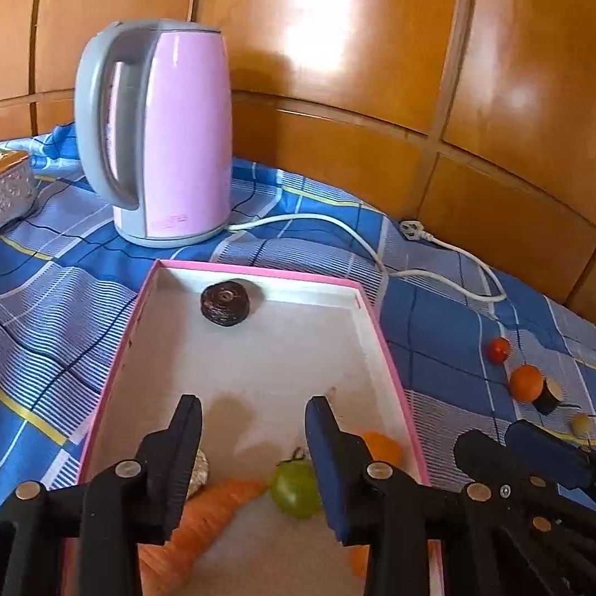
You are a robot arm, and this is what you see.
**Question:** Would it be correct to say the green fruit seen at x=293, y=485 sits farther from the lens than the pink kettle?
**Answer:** No.

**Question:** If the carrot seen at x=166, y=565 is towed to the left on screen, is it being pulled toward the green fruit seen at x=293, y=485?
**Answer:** No.

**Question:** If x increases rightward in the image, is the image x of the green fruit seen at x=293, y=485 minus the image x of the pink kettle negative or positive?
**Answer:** Positive.

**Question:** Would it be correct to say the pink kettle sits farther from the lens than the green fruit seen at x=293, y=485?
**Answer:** Yes.

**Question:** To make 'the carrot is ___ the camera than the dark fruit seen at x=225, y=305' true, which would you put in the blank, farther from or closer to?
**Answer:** Closer to.

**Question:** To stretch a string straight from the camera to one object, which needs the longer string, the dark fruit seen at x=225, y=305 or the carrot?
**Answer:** The dark fruit.

